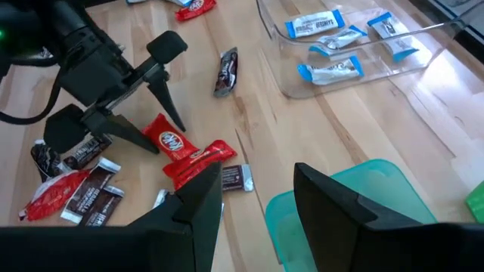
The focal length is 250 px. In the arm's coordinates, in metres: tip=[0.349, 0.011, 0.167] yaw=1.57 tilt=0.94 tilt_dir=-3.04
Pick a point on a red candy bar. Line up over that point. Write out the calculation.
Red candy bar: at (182, 170)
Where the gripper would land: (274, 241)
Gap right in the image: about -0.098 m
Gap up in the image: about 0.073 m
Image right, in the arm's axes = (cos(yaw), sin(yaw)) = (cos(1.57), sin(1.57)) = (0.001, 1.000)
Image up, in the arm's axes = (-sin(yaw), cos(yaw)) = (-1.000, 0.001)
Move = gap right * image right + gap up * image up = -0.098 * (0.001, 1.000) + 0.073 * (-1.000, 0.001) = (-0.073, -0.098) m
Target = tip + move = (0.349, 0.011) + (-0.073, -0.098) = (0.276, -0.087) m
Distance to move = sqrt((-0.073)^2 + (-0.098)^2) = 0.122 m
Lined up to begin with (within 0.02 m)? 0.122 >= 0.02, so no
